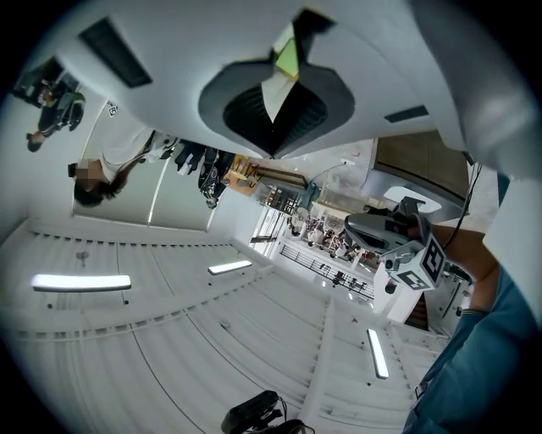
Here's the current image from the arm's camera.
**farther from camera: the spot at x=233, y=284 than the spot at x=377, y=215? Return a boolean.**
True

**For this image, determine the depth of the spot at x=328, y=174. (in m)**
About 2.34 meters

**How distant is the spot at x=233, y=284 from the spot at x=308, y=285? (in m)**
About 1.96 meters

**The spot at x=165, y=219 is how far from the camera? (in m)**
About 2.51 meters

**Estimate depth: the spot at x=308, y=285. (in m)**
About 3.03 meters

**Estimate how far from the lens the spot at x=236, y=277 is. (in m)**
About 2.56 meters

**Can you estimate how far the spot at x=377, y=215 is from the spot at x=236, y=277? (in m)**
About 2.85 meters

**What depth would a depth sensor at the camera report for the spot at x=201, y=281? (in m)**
About 1.95 meters

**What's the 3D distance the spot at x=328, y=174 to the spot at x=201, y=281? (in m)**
About 3.08 meters

